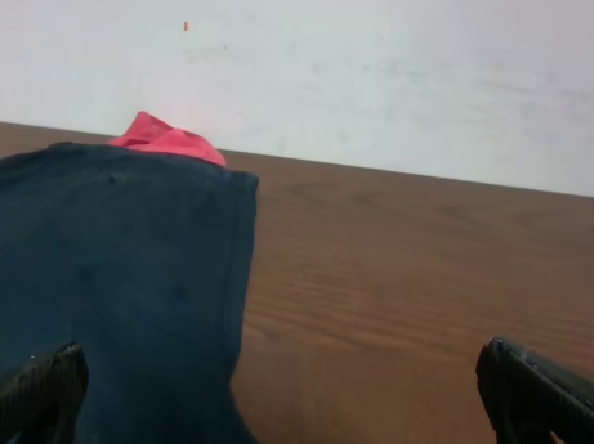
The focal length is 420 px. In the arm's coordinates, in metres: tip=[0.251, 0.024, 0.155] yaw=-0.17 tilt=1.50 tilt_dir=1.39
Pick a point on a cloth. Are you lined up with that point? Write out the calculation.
Cloth: at (79, 243)
Where the gripper would land if it went straight down: below the image
Offset right in the image: about -0.135 m
Offset up in the image: about 0.183 m
Image right, in the arm's axes = (cos(yaw), sin(yaw)) = (cos(-0.17), sin(-0.17)) = (0.986, -0.169)
Image up, in the arm's axes = (-sin(yaw), cos(yaw)) = (0.169, 0.986)
Move = offset right * image right + offset up * image up = -0.135 * (0.986, -0.169) + 0.183 * (0.169, 0.986) = (-0.102, 0.203) m
Target = tip + move = (0.251, 0.024) + (-0.102, 0.203) = (0.149, 0.227) m
Length of the move = sqrt((-0.102)^2 + 0.203^2) = 0.227 m
Lined up (within 0.02 m)? 0.227 >= 0.02, so no
